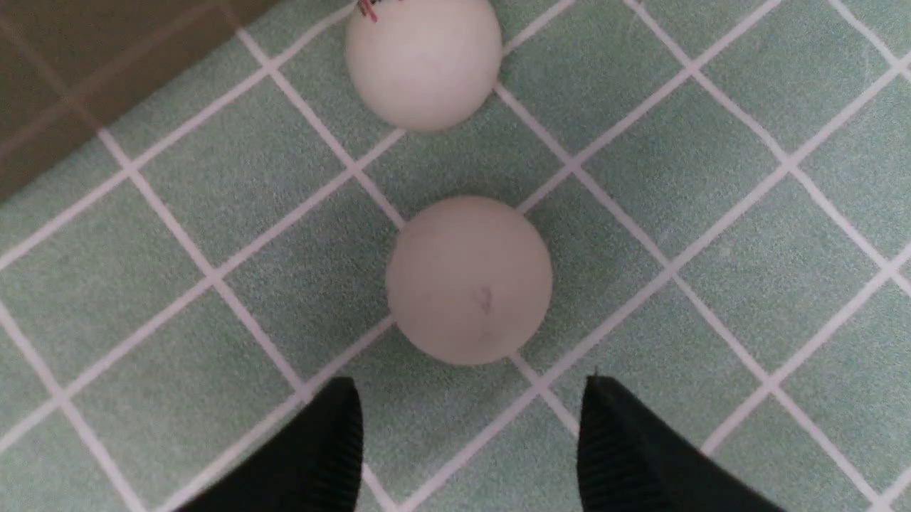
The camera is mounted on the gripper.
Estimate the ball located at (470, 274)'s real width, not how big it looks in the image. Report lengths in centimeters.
Best guess: 3.7 cm.

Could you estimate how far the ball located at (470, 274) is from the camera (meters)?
0.133 m, roughly.

